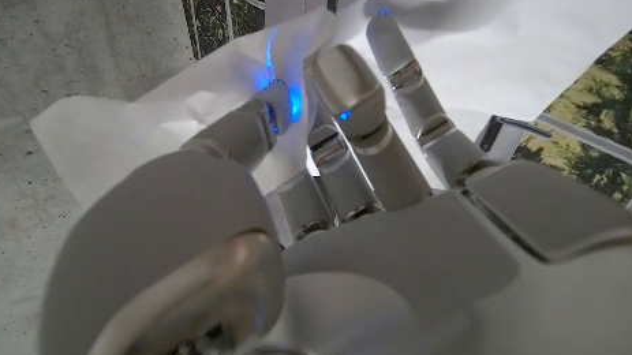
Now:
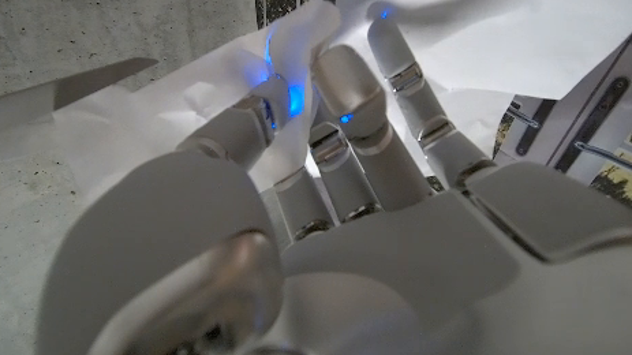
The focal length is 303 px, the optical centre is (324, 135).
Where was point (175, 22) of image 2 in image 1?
[90, 29]
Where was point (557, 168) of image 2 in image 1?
[483, 143]
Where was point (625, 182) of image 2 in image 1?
[541, 149]
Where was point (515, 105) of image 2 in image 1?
hidden
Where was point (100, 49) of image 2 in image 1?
out of view
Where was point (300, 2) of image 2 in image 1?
out of view
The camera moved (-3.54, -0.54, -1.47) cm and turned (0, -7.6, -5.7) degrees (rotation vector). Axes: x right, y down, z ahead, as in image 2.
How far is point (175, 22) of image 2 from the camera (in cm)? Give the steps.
In image 1: (90, 29)
Lens distortion: small, but non-square pixels can throw off triangulation
Estimated depth ≈ 77.6 cm
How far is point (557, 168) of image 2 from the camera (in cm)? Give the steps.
In image 1: (483, 143)
Lens distortion: small
Corrected for the turn = (483, 143) rotated by (0, 7.6, 5.7) degrees = (537, 163)
Disparity in x = 537 - 557 = -20 px
Pixels from centre = 537 - 324 = 213 px
Depth = (focal length · move right - pixels from centre · move ahead) / disparity = (303 · (-3.54) - 213 · (-1.47)) / (-20) = (-1072.62 - (-313.11)) / (-20) = -759.51 / (-20) = 38.0 cm
